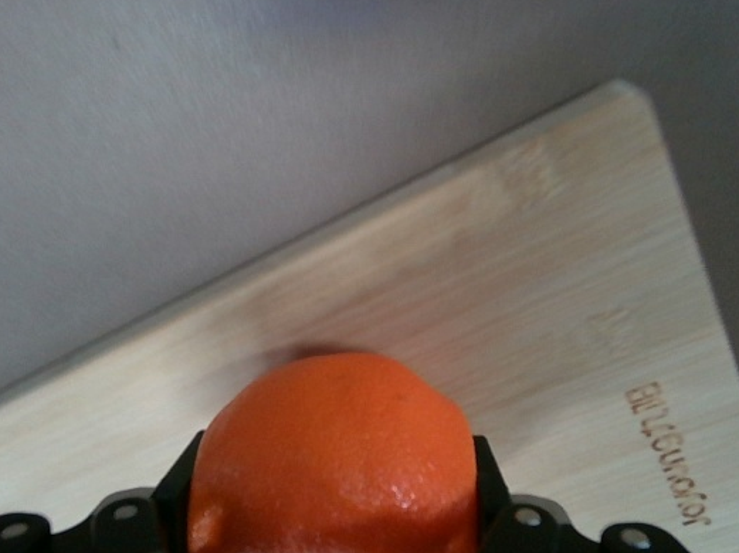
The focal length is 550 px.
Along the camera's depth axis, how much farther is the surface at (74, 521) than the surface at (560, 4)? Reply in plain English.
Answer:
About 7.2 centimetres.
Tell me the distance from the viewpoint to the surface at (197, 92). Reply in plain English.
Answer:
The depth is 14.4 centimetres.
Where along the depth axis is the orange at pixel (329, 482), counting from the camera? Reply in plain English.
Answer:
11.6 centimetres from the camera.
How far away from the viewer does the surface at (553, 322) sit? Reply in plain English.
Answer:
Somewhere near 15.5 centimetres.
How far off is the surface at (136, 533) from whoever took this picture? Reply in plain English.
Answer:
10.5 centimetres.
